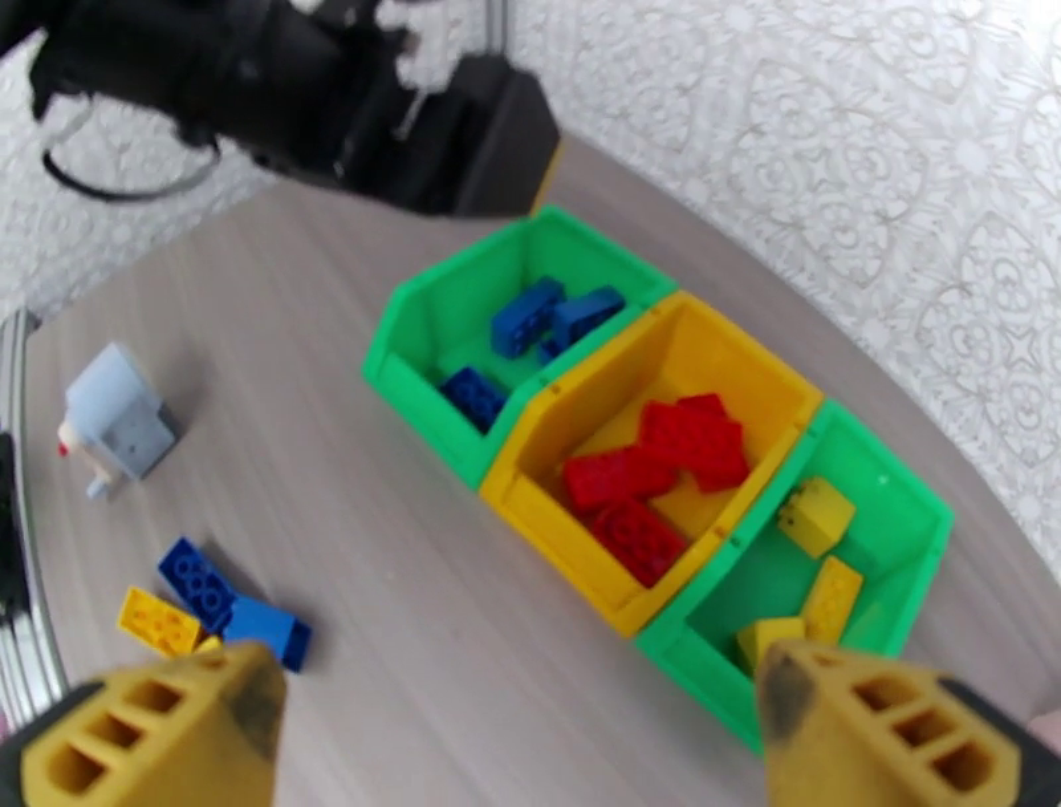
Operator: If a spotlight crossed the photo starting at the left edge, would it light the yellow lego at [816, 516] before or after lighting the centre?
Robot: after
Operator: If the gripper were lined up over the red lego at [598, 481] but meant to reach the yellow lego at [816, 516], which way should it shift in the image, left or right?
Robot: right
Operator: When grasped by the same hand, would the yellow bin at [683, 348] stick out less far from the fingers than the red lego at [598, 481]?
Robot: no
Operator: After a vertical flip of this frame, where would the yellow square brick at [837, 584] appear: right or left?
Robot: right
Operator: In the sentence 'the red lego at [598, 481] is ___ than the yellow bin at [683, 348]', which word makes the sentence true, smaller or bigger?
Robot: smaller
